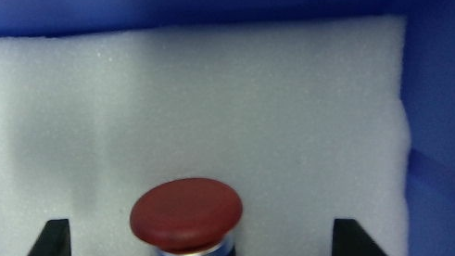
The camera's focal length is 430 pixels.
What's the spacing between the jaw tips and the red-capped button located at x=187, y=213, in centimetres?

0.8 cm

